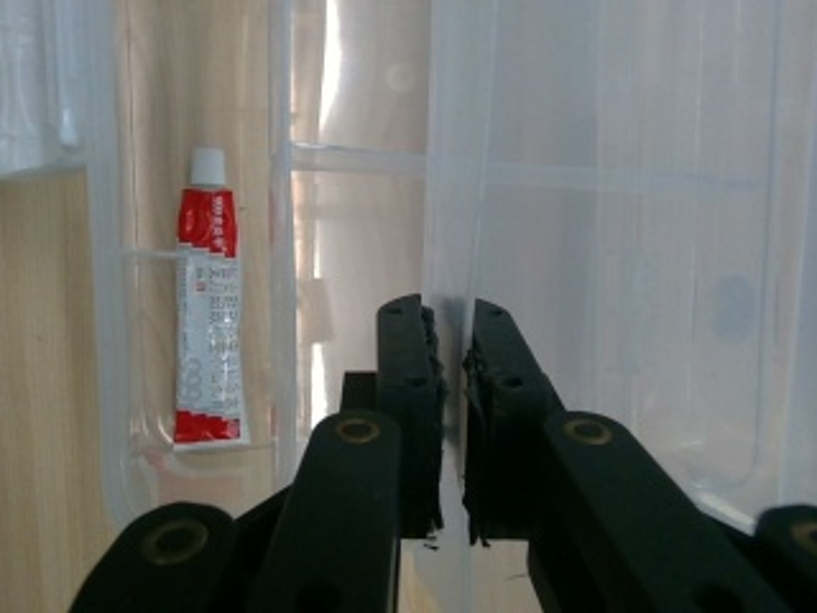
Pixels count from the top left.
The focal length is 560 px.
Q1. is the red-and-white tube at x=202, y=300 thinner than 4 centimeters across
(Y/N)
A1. Y.

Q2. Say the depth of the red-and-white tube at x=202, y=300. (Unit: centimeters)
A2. 21.7 centimeters.

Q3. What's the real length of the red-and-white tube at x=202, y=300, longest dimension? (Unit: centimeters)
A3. 11.7 centimeters.

